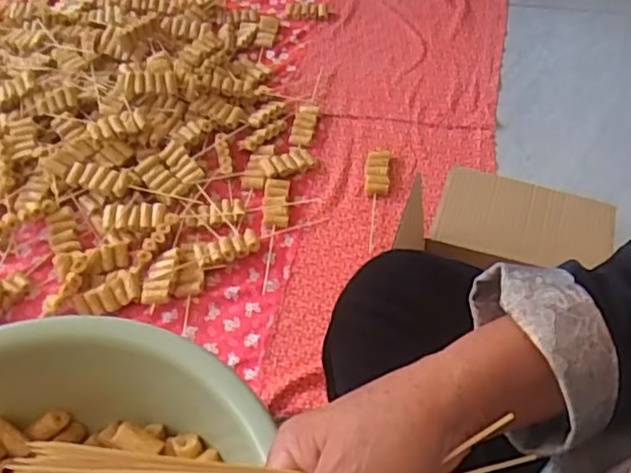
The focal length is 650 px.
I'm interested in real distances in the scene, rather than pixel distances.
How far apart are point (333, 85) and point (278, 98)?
0.13m

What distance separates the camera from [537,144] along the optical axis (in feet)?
3.92

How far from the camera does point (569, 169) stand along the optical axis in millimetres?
1168

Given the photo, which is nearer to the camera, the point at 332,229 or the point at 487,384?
the point at 487,384

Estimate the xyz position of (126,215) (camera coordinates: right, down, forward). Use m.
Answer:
(-0.298, -0.035, 1.063)

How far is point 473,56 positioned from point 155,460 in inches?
49.98

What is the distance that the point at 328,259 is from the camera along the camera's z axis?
1043 millimetres

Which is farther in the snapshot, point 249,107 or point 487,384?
point 249,107

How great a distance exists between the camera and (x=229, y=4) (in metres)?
1.46

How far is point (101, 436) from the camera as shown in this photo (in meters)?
0.59

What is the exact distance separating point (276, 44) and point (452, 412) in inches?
46.96

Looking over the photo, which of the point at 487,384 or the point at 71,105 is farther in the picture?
the point at 71,105

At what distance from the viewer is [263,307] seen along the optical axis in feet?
3.27

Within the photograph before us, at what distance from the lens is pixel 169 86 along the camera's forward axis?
1.18 meters

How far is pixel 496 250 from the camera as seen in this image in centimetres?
91.3

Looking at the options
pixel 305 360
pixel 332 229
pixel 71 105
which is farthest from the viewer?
pixel 71 105

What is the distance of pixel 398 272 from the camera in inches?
17.20

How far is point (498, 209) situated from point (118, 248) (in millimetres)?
588

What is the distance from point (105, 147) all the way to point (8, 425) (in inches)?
24.97

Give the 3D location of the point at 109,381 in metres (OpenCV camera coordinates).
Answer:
(-0.171, 0.120, 0.570)

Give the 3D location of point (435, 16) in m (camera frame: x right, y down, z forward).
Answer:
(0.282, -0.519, 1.476)

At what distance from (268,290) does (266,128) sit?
0.33 meters

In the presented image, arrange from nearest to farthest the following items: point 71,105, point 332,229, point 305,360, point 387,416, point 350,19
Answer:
point 387,416, point 305,360, point 332,229, point 71,105, point 350,19
